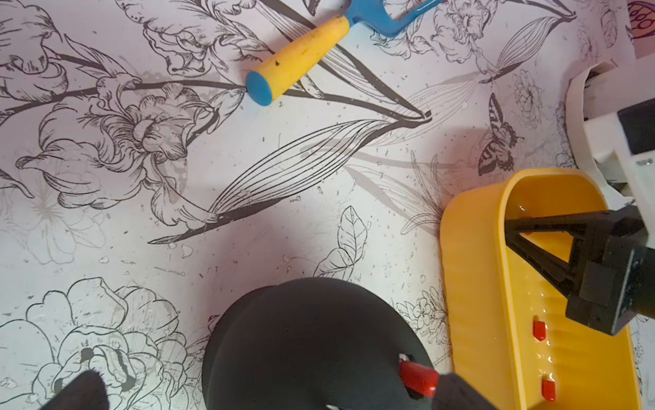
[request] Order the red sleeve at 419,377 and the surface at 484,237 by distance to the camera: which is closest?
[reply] The red sleeve at 419,377.
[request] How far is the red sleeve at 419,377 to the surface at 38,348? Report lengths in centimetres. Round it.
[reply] 19 centimetres.
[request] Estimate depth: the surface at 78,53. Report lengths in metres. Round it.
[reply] 0.19 metres.
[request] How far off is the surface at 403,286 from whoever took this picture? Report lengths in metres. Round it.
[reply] 0.31 metres.
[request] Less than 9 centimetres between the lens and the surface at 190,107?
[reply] No.
